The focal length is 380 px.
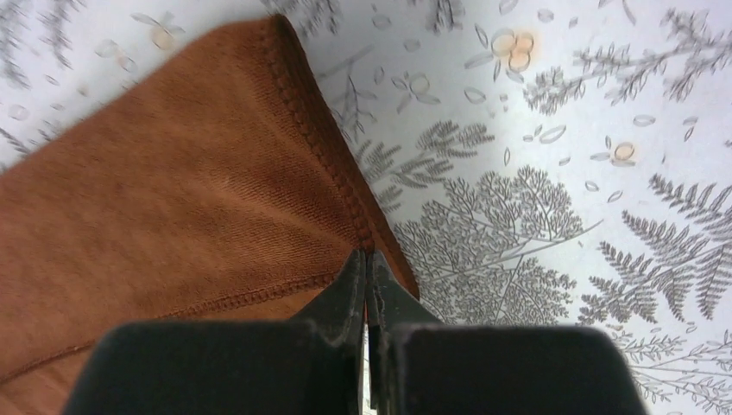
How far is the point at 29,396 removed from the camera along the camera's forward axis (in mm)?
290

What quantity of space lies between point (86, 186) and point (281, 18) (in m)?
0.14

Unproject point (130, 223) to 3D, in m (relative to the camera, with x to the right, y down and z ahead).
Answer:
(-0.128, 0.006, 0.199)

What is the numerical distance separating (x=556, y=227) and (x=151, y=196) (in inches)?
8.01

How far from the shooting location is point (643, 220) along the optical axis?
6.90 inches

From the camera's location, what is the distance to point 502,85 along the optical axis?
6.19 inches

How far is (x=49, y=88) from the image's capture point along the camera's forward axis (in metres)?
0.18

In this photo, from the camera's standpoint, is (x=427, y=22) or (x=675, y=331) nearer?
(x=427, y=22)

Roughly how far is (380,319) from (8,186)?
237mm

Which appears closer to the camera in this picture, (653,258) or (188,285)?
(653,258)

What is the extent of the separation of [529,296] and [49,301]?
296 millimetres

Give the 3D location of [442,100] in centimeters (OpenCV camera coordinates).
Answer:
(3.2, -4.9, 16.3)

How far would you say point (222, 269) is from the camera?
20.1cm

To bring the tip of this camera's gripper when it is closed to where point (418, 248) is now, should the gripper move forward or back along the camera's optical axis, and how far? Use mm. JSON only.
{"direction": "forward", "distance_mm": 48}

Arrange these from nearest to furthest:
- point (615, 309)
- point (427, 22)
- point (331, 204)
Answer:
point (427, 22)
point (331, 204)
point (615, 309)

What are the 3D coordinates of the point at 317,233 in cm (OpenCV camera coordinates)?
(-2.5, 1.0, 17.9)

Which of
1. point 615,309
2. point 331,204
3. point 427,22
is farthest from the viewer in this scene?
point 615,309

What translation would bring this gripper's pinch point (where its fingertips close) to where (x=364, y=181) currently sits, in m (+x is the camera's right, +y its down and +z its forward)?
(-0.001, -0.032, 0.032)

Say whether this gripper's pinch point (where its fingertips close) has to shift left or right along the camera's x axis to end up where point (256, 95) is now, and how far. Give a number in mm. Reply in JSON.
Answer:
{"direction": "left", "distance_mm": 47}

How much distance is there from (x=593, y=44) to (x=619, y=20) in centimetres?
1.1

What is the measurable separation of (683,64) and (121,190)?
0.26 metres

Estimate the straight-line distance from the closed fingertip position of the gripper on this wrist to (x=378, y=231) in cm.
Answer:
3.7

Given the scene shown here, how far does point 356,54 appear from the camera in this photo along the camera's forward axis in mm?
159

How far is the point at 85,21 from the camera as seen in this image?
0.17 meters

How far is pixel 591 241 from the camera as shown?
0.18m

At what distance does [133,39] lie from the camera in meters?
0.17

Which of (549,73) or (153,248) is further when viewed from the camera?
(153,248)
